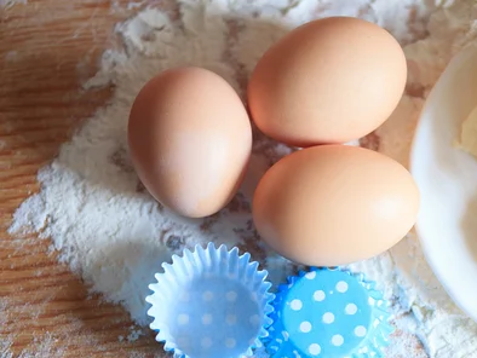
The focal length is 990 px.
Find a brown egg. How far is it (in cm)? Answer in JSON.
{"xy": [334, 205], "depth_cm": 33.4}
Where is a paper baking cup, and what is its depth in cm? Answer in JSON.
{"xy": [327, 328], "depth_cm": 35.9}
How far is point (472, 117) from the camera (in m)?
0.363
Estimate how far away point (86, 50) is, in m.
0.390
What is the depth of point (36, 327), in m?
0.373
